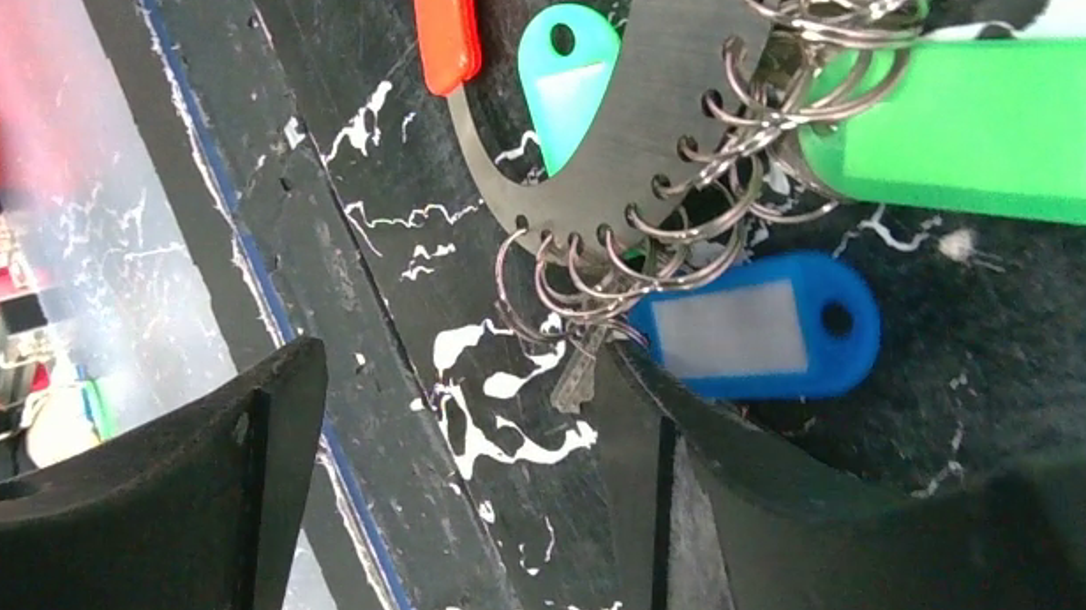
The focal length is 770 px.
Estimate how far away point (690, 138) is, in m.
0.119
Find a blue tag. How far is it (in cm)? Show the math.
Location: (767, 335)
Opposite edges: (753, 263), (757, 398)
Size in the image = √((757 − 753)² + (398 − 263)²) = 135 px
True size ≈ 2.4 cm
Depth = focal length × true size / size in the image = 770 × 2.4 / 135 = 13.7 cm
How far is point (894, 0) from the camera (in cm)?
9.6
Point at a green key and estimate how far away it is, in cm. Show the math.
Location: (1011, 122)
Opposite edges: (1021, 41), (1021, 217)
Size in the image = 217 − 41 = 176 px
True size ≈ 2.2 cm
Depth = focal length × true size / size in the image = 770 × 2.2 / 176 = 9.6 cm
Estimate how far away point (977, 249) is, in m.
0.105
